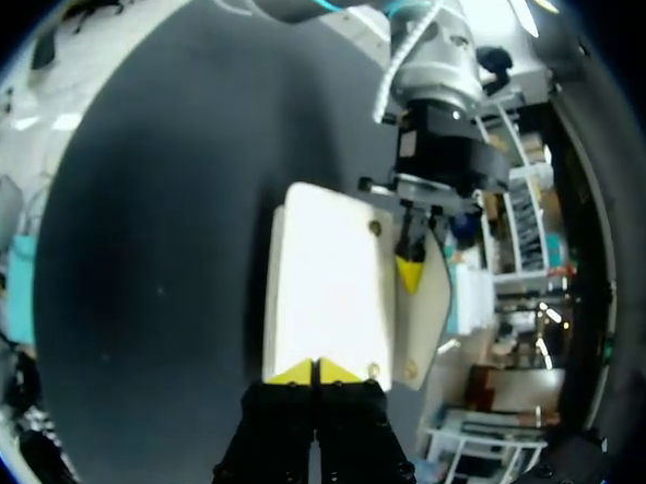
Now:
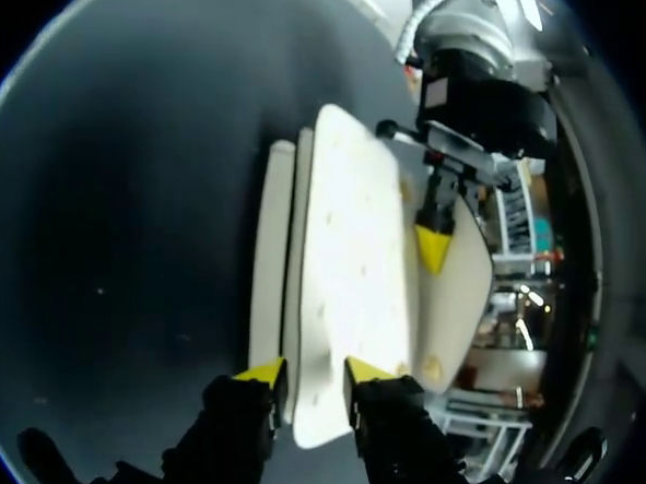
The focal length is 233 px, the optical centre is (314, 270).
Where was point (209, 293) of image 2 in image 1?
[228, 300]
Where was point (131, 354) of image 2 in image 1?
[177, 332]
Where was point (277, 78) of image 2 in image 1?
[273, 146]
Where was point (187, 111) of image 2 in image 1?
[211, 184]
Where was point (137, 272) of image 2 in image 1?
[185, 285]
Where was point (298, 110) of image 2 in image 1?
[290, 172]
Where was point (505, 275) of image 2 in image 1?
[522, 294]
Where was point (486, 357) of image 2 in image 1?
[505, 379]
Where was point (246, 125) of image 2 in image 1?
[251, 190]
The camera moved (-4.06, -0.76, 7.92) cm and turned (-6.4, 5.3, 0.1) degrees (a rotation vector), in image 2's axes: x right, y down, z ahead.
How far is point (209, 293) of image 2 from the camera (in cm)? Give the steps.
In image 1: (228, 300)
Lens distortion: too large to triangulate
Estimated depth ≈ 12.3 cm
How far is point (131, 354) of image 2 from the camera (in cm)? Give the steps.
In image 1: (177, 332)
Lens distortion: too large to triangulate
Estimated depth ≈ 8.7 cm
